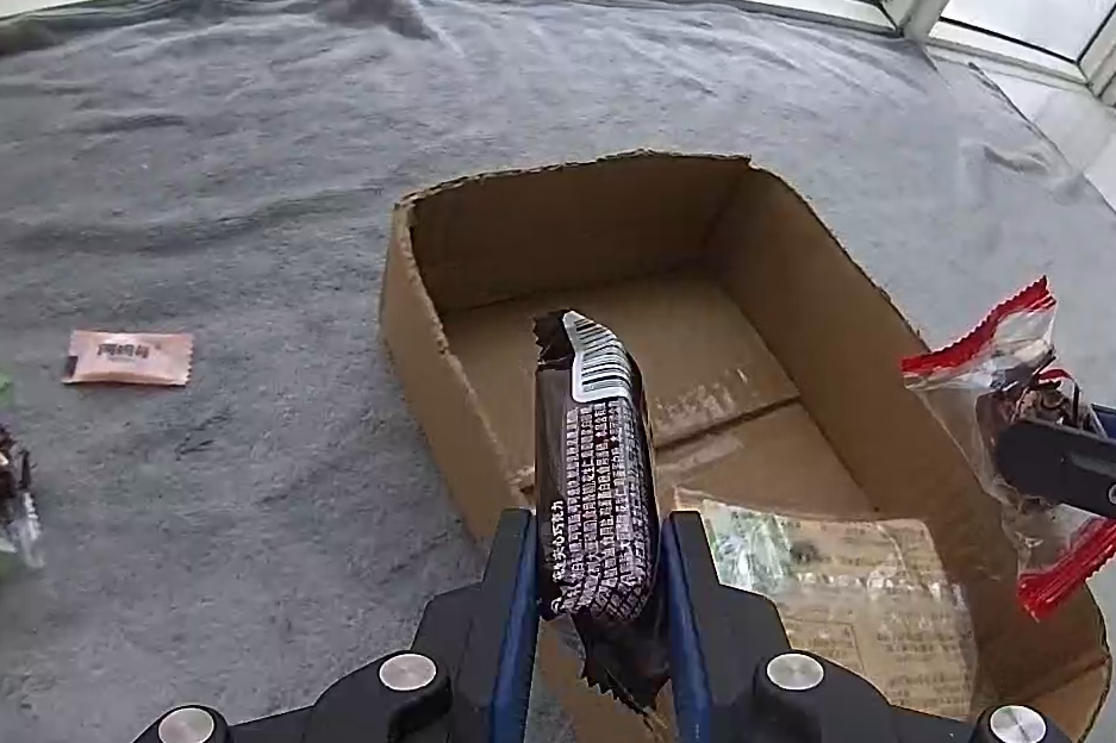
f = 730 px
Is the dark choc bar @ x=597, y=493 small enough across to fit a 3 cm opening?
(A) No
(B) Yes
B
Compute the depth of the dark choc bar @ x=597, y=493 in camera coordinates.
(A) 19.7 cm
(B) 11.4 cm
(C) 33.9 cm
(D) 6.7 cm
B
